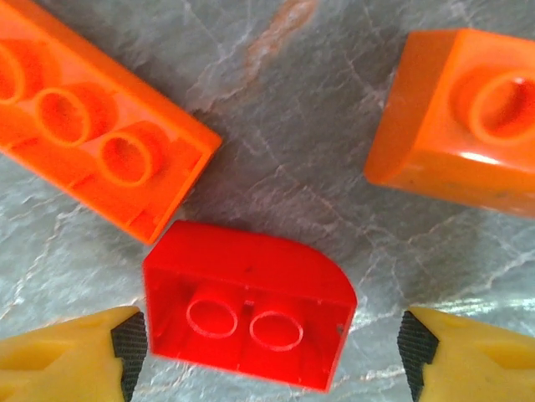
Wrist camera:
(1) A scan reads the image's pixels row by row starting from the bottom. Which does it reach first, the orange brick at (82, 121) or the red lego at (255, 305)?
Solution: the red lego
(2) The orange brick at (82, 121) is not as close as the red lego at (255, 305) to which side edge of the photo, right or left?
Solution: right
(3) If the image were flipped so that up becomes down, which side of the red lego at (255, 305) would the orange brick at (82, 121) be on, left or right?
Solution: left
